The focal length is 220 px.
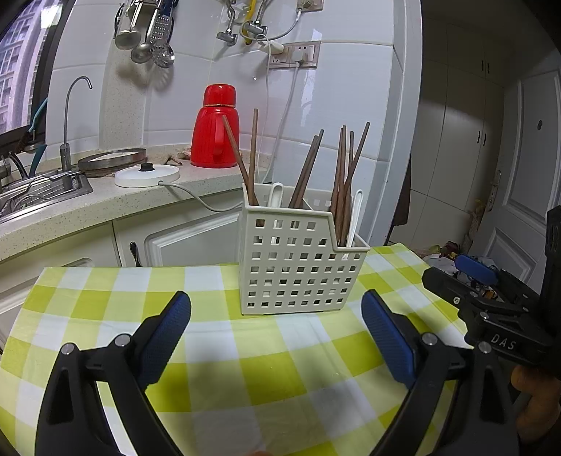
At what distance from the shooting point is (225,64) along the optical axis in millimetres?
646

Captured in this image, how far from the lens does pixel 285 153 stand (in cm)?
61.3

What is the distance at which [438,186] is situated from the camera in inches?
68.94

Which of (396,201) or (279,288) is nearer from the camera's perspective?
(279,288)

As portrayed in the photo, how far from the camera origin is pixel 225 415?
143mm

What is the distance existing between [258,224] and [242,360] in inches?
5.66

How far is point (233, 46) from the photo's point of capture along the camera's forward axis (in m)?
0.603

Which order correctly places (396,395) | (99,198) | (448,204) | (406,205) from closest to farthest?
1. (396,395)
2. (99,198)
3. (406,205)
4. (448,204)

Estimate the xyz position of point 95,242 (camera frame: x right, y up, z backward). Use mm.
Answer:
(-349, -25, -318)

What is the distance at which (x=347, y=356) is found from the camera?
22.4 cm

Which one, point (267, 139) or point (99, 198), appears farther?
point (267, 139)

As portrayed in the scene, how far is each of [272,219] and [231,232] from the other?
0.445 m

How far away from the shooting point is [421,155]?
1.778 meters

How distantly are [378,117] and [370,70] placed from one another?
0.126 meters

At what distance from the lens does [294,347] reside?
0.757 feet

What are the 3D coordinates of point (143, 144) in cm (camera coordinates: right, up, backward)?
(-49.6, 30.7, -66.7)

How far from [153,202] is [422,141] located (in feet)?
7.365

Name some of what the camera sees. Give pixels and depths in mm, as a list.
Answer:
- red thermos (215,133): 500 mm
- cream perforated utensil caddy (299,264): 239 mm
- white spoon (276,195): 273 mm
- green-checked tablecloth (219,361): 198 mm
